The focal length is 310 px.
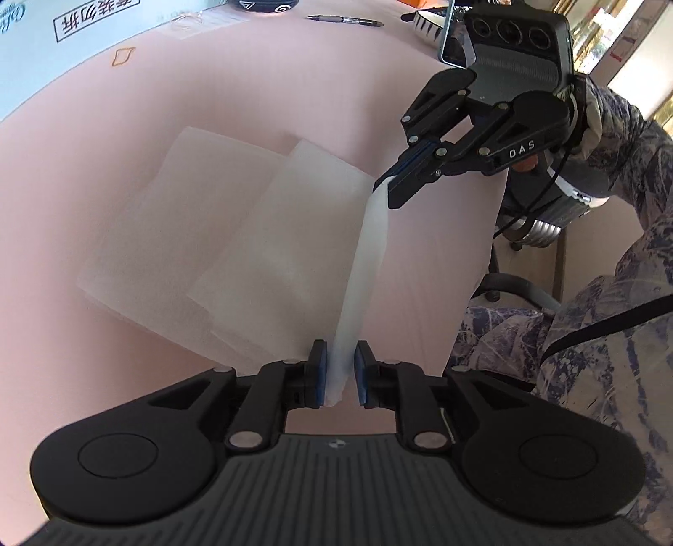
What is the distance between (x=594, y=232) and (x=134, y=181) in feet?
5.714

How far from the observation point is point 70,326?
0.433 ft

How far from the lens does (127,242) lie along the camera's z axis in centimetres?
16.3

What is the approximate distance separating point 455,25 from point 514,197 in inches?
21.25

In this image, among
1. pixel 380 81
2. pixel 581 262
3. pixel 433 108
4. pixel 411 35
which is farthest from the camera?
pixel 581 262

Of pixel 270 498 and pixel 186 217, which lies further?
pixel 186 217

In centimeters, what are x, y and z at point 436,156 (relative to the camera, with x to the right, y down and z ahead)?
(6.2, -7.3, 18.1)

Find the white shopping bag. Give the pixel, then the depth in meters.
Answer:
(235, 235), 0.184 meters

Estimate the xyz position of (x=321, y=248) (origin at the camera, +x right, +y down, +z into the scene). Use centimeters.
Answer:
(-1.0, -1.6, 19.5)

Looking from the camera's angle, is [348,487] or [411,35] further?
[411,35]

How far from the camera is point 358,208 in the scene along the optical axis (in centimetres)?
21.5

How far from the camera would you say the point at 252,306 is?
0.168 metres

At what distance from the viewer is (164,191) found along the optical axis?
18.5 centimetres

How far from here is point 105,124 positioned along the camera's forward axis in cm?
19.9

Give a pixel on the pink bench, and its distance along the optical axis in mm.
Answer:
[294, 84], 270 mm

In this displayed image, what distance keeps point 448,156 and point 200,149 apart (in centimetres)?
17.4

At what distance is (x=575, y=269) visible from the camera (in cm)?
122.7

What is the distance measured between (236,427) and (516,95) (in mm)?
246

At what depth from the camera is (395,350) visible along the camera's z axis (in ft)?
0.581
